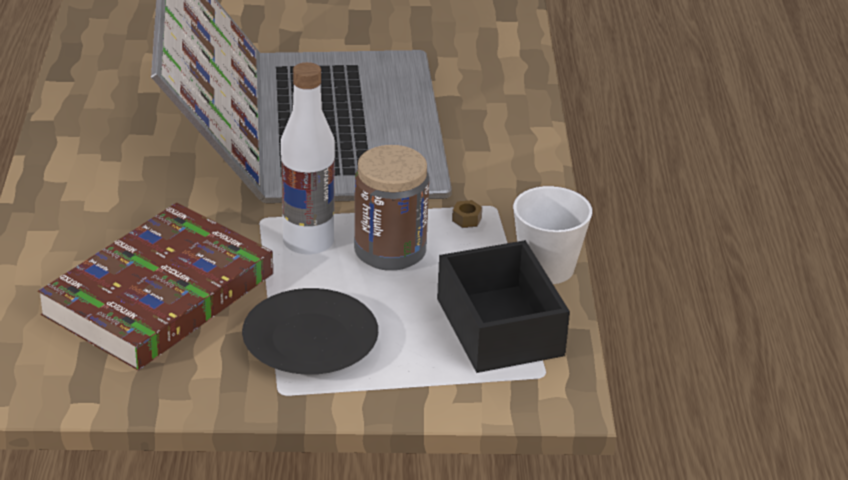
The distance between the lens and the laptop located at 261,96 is 2.23 m.
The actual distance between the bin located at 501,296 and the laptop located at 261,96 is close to 0.50 m.
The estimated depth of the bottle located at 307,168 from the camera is 1.91 m.
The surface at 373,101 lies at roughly 2.23 m from the camera.
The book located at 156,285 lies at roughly 1.87 m from the camera.
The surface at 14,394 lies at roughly 1.77 m from the camera.
